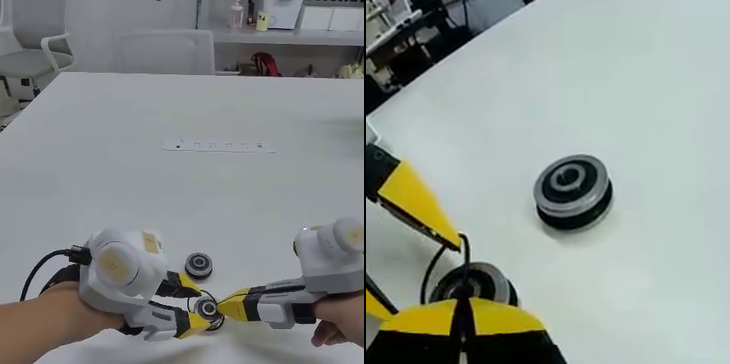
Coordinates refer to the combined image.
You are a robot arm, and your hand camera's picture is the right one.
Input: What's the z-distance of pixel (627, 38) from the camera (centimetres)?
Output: 32.3 centimetres
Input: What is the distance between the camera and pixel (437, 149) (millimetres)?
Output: 299 millimetres
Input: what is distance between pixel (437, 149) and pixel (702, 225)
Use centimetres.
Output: 25.4 centimetres
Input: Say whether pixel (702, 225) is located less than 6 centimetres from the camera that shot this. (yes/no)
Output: no
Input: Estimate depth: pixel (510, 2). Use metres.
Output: 1.829 metres
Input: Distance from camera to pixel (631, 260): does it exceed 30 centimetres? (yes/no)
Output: no
